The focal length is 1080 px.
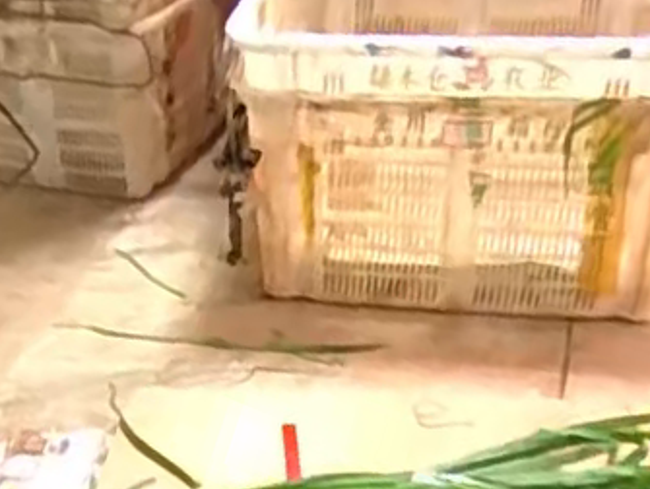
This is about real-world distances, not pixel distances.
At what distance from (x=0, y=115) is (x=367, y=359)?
3.302 ft

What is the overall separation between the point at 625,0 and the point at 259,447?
133.3cm

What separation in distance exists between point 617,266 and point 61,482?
3.522ft

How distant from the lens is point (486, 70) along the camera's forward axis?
4.950 feet

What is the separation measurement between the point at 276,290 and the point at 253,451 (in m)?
0.94

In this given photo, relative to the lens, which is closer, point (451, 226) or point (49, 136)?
point (451, 226)

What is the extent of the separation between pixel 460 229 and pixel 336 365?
10.82 inches

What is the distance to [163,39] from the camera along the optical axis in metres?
2.08

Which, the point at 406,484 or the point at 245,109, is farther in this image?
the point at 245,109

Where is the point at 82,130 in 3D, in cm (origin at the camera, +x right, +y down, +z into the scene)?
(-46.5, -21.9, 205.5)

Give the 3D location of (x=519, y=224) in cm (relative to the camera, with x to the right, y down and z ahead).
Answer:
(28.0, -2.8, 164.2)

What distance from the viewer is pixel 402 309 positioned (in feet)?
5.78

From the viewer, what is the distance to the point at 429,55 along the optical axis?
151.2 centimetres

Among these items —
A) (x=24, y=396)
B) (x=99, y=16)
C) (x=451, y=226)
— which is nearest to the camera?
(x=24, y=396)

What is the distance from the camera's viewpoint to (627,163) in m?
1.56

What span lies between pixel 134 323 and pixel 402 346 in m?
0.42

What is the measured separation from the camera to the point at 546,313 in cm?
172.0

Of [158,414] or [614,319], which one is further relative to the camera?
[614,319]

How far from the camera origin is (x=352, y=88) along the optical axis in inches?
60.85

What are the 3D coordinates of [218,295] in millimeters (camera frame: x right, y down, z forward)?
(-175, 84, 1770)

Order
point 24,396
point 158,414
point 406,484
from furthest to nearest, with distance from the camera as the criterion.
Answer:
point 24,396
point 158,414
point 406,484

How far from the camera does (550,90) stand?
1513 millimetres

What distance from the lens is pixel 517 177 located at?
1.59 meters
